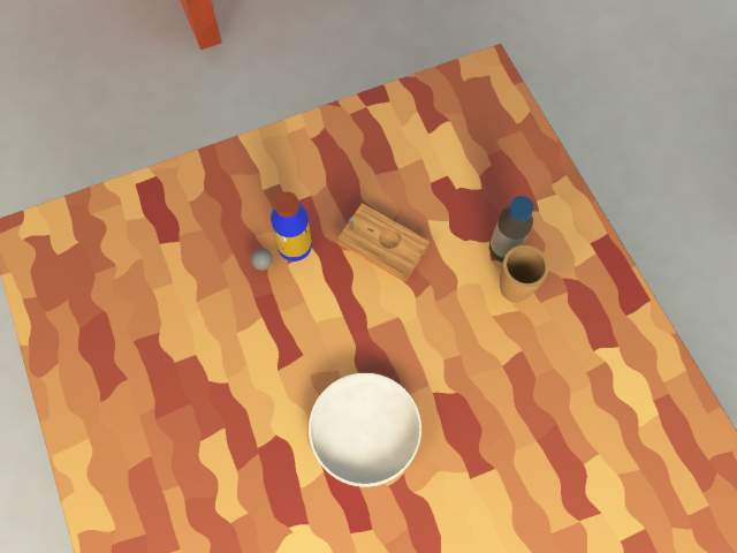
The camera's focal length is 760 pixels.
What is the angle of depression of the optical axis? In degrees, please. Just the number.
67

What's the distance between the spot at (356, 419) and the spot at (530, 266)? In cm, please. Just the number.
31

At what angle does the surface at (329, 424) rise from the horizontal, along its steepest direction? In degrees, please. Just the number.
0

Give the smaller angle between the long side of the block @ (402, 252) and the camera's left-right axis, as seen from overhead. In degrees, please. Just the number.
32

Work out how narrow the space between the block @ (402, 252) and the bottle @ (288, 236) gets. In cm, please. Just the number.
4

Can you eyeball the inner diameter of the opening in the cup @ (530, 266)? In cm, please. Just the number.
5

